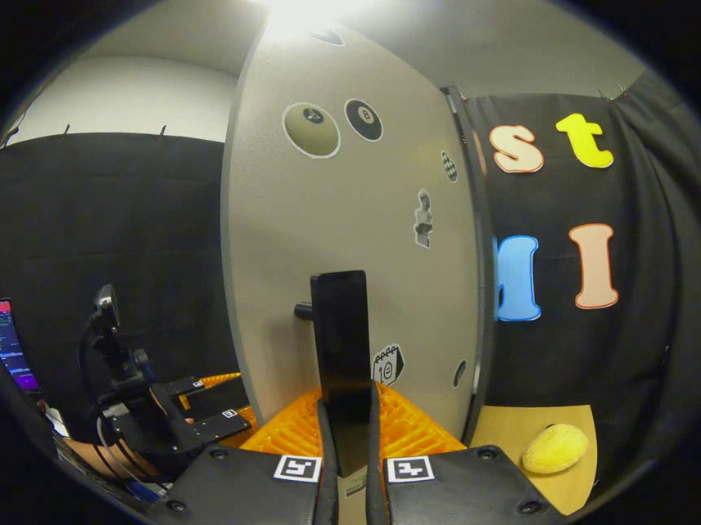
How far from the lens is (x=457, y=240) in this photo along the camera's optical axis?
297 millimetres

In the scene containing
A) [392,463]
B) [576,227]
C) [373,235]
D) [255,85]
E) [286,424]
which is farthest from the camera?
[576,227]

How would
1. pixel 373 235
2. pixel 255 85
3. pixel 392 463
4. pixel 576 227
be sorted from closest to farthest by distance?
pixel 392 463, pixel 255 85, pixel 373 235, pixel 576 227

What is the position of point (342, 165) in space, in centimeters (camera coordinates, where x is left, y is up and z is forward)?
(0.5, 7.4, 16.7)

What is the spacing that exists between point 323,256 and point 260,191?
0.054 meters

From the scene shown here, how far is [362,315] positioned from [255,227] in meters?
0.069

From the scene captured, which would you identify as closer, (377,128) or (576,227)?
(377,128)

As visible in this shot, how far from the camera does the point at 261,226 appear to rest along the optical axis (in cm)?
12.3

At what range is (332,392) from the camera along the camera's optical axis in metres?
0.104

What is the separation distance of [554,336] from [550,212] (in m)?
0.483

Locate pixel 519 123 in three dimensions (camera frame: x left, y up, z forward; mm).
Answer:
(-681, 657, 776)

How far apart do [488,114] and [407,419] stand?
4.087 feet

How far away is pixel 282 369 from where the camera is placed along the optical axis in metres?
0.120

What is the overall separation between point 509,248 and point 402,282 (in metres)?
0.760

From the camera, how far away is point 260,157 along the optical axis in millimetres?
124

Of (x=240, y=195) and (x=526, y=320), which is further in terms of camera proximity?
(x=526, y=320)

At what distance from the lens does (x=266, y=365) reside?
0.114 meters

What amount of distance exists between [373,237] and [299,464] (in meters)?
0.160

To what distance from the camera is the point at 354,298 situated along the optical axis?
0.113m

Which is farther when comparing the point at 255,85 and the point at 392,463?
the point at 255,85

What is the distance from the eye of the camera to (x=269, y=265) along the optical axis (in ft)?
0.410

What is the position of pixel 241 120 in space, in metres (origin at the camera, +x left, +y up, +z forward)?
(0.058, 0.088, 0.115)

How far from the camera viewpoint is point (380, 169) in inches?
7.85
